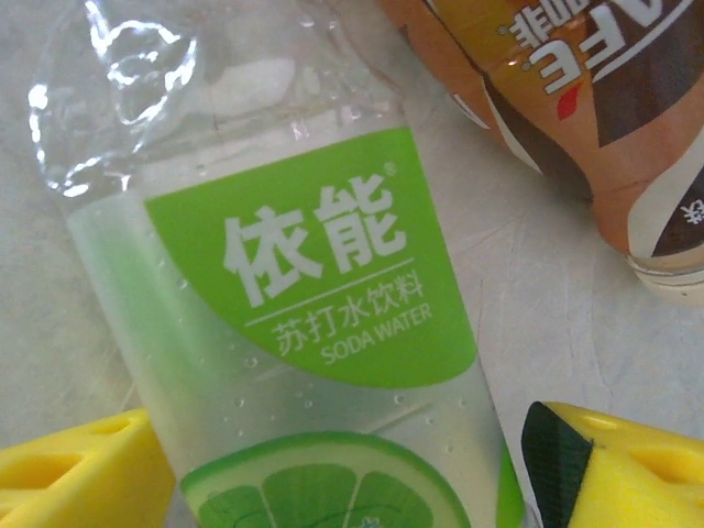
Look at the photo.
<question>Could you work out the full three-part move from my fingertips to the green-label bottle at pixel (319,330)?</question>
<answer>left 0.5 cm, up 3.7 cm, back 1.7 cm</answer>
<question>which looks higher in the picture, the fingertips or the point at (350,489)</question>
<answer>the fingertips</answer>
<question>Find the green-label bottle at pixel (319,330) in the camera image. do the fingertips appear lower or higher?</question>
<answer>lower</answer>
